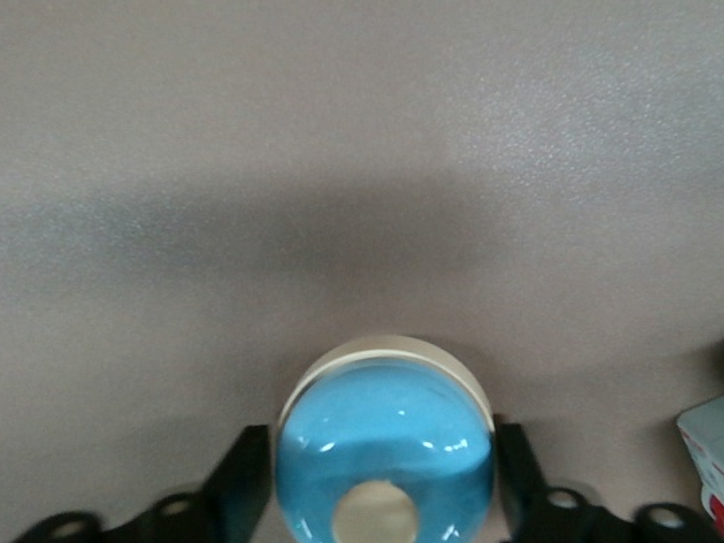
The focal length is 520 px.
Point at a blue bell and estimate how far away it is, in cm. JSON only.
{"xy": [384, 448], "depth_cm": 12.3}
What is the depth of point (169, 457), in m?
0.160
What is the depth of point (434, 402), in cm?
13.0
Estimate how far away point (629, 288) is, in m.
0.150
